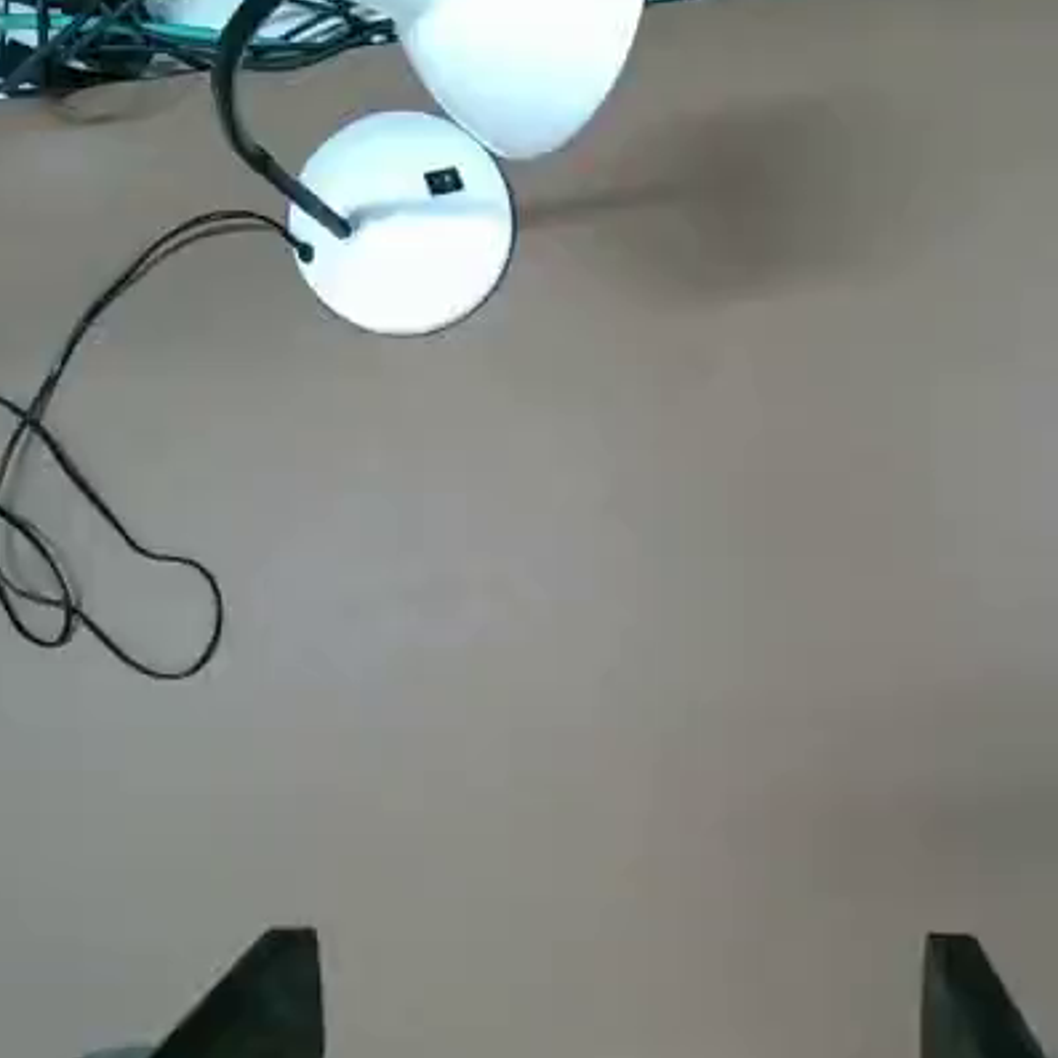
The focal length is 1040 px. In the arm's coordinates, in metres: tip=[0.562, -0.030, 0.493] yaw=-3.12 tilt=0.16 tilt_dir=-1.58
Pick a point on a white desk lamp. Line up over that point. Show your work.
White desk lamp: at (515, 41)
Where the gripper would land: (681, 722)
Offset right in the image ≈ -0.052 m
Offset up in the image ≈ 0.262 m
Image right, in the arm's axes = (cos(yaw), sin(yaw)) = (cos(-3.12), sin(-3.12)) = (-1.000, -0.022)
Image up, in the arm's axes = (-sin(yaw), cos(yaw)) = (0.022, -1.000)
Move = offset right * image right + offset up * image up = -0.052 * (-1.000, -0.022) + 0.262 * (0.022, -1.000) = (0.058, -0.261) m
Goal = tip + move = (0.562, -0.030) + (0.058, -0.261) = (0.620, -0.291) m
Distance to move = sqrt(0.058^2 + (-0.261)^2) = 0.267 m
Lined up already (within 0.02 m)? 0.267 >= 0.02, so no
